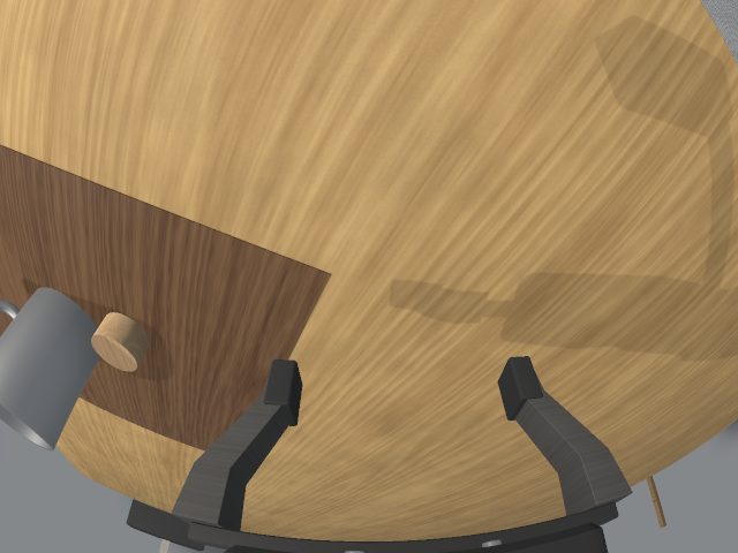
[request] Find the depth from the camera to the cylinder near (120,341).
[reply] Approx. 18.4 cm
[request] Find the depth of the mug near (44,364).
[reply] Approx. 15.4 cm
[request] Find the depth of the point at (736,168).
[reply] Approx. 11.4 cm
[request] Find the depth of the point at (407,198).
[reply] Approx. 14.4 cm
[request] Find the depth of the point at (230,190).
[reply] Approx. 14.3 cm
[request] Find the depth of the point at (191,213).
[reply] Approx. 15.0 cm
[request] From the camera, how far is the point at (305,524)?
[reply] Approx. 58.7 cm
